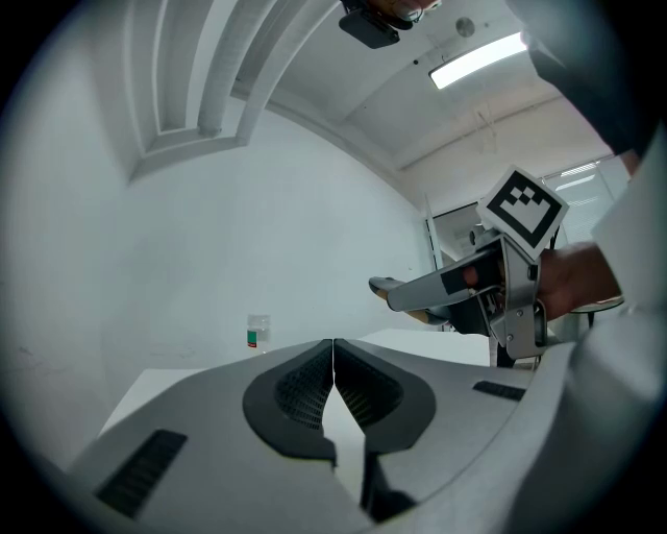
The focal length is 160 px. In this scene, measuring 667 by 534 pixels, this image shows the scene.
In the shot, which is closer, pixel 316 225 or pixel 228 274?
pixel 228 274

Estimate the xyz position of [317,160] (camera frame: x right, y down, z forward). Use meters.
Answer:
(-0.131, -0.867, 1.142)

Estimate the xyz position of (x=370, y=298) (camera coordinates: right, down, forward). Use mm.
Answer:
(290, 257, 1195)

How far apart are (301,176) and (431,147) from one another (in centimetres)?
277.3

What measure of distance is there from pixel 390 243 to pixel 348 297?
0.842m

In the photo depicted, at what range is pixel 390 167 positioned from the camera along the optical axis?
8.251 feet

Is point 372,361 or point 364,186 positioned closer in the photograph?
point 372,361

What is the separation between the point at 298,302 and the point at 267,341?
0.577 metres

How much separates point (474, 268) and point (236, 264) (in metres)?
0.796

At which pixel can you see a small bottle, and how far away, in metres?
(252, 337), 0.231 metres

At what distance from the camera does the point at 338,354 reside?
3.86 inches

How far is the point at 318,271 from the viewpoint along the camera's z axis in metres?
0.941

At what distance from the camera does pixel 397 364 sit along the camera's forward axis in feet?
0.230

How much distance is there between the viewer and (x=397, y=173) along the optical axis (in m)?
2.672

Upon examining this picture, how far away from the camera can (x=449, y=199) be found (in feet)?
7.608

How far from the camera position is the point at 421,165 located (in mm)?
2573

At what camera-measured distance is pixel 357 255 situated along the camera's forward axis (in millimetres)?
1204

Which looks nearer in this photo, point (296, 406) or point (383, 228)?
point (296, 406)
